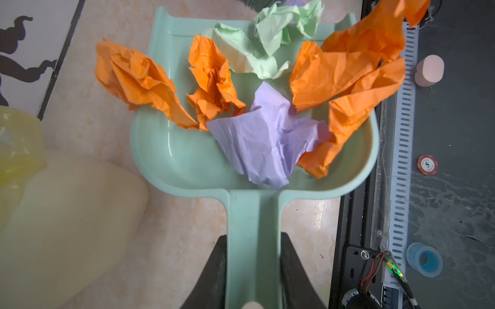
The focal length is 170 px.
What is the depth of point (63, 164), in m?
0.20
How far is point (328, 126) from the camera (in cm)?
10.2
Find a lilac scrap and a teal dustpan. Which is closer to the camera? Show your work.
Lilac scrap: pixel (263, 138), depth: about 10.0 cm
Teal dustpan: pixel (179, 158), depth: about 12.5 cm
Comparison: 10.0 < 12.5
Closer: lilac scrap
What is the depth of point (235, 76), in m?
0.14
